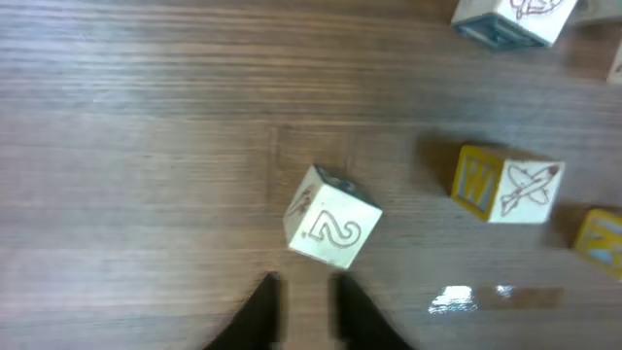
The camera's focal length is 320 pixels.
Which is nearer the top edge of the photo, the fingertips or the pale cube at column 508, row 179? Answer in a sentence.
The pale cube at column 508, row 179 is closer to the top edge than the fingertips.
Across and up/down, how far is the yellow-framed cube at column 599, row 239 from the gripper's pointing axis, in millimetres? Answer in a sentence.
To line the gripper up with the yellow-framed cube at column 599, row 239 in its own frame, it should move 162mm right and 38mm down.
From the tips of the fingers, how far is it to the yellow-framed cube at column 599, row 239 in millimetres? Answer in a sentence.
The separation between the fingertips and the yellow-framed cube at column 599, row 239 measures 182mm.
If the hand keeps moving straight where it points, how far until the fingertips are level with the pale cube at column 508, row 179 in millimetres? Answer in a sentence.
The pale cube at column 508, row 179 lies ahead of the gripper tips, along the gripper axis, by 48mm.
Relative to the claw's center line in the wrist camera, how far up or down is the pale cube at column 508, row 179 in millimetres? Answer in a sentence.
In the gripper frame, the vertical correction needed to align with the pale cube at column 508, row 179 is 13mm up.
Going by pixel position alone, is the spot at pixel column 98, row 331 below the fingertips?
Yes.
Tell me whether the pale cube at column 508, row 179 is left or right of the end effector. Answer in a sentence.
Relative to the end effector, the pale cube at column 508, row 179 falls on the right.
